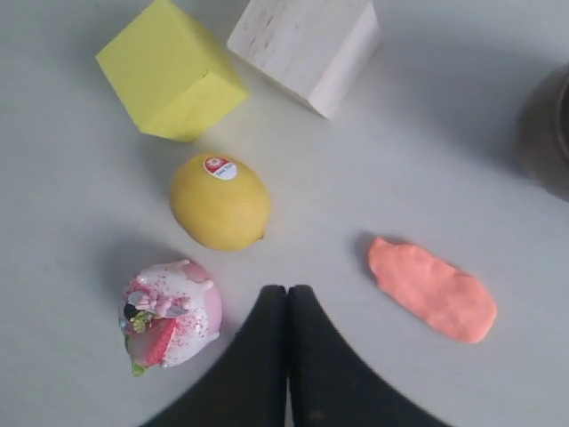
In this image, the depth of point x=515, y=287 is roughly 25.8 centimeters.
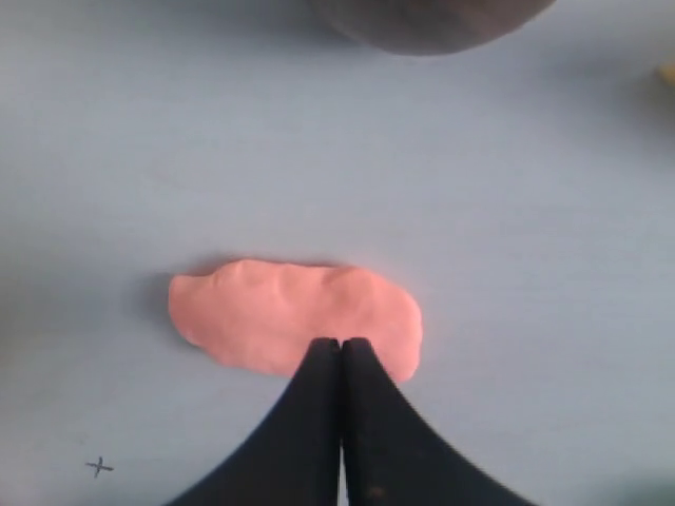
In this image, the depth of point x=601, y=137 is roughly 14.8 centimeters.
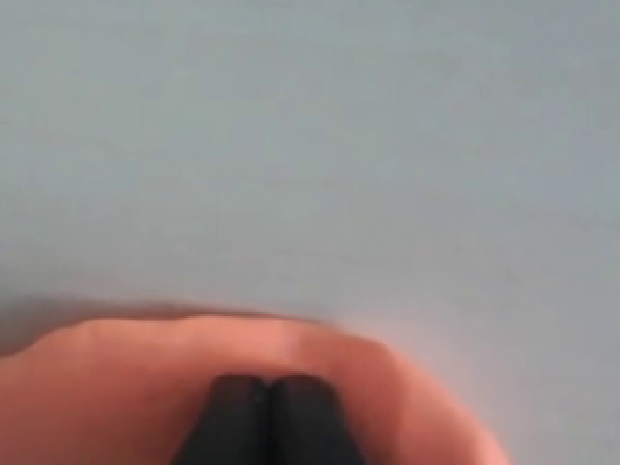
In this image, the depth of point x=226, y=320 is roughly 11.2 centimeters.
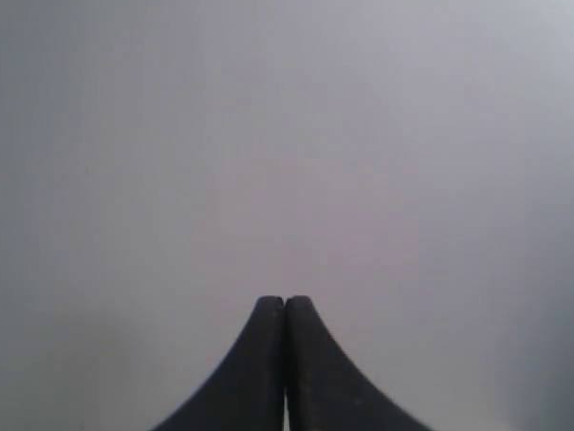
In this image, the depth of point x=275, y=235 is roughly 63.8 centimeters.
